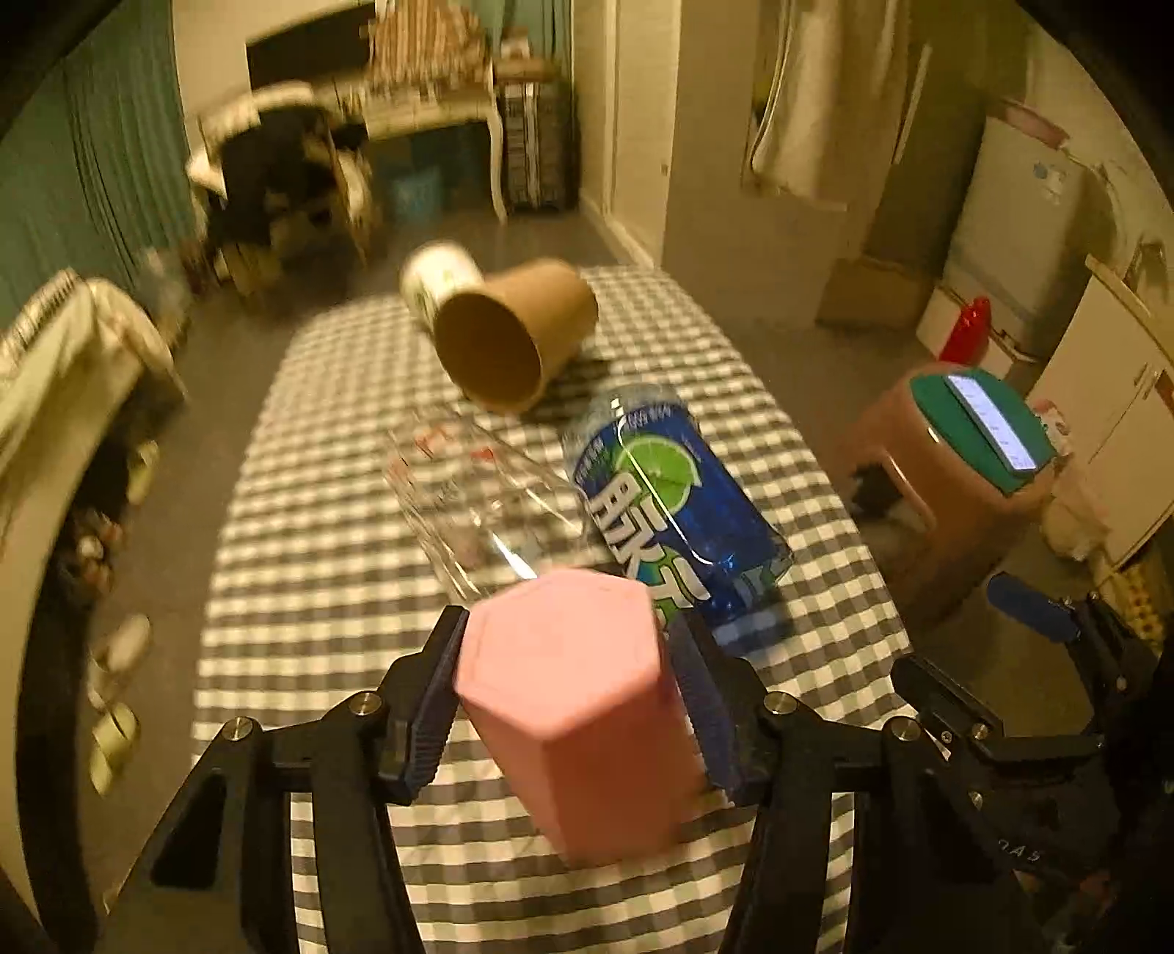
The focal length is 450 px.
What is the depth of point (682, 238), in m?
1.054
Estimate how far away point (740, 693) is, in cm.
7.8
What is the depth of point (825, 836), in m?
0.043
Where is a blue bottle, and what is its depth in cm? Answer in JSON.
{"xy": [670, 511], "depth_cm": 17.0}
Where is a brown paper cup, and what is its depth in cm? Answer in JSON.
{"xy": [503, 336], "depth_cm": 30.7}
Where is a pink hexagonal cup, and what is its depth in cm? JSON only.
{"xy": [564, 684], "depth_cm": 9.4}
